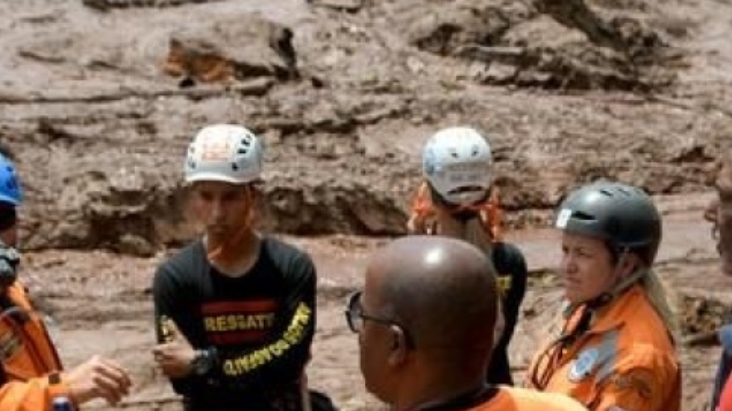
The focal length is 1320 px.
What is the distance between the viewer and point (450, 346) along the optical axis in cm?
258

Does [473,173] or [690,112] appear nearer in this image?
[473,173]

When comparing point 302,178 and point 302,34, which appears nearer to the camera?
point 302,178

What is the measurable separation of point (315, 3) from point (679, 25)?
220 inches

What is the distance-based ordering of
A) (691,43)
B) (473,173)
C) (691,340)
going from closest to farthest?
(473,173) < (691,340) < (691,43)

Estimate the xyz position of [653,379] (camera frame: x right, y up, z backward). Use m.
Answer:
(0.87, -0.52, -3.90)

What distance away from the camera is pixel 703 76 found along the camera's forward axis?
17.5 meters

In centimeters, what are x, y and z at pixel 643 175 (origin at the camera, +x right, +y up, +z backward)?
(287, 32, -1359)

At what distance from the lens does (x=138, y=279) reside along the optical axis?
10.8 metres

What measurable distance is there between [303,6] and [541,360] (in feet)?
49.9

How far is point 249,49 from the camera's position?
51.1 feet

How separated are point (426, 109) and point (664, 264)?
12.9 ft

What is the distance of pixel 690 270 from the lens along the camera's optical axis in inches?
430

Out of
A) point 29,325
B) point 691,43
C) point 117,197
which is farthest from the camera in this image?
point 691,43

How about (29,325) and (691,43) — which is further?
(691,43)

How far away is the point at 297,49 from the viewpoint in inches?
650

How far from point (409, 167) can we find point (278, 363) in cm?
792

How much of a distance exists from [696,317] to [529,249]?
10.3ft

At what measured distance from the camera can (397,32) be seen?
56.8ft

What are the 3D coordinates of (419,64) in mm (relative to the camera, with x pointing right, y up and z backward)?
(644, 1660, -15912)

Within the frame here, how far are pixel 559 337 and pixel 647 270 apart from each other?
0.35 meters

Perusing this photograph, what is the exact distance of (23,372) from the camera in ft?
14.7

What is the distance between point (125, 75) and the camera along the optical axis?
1551 centimetres
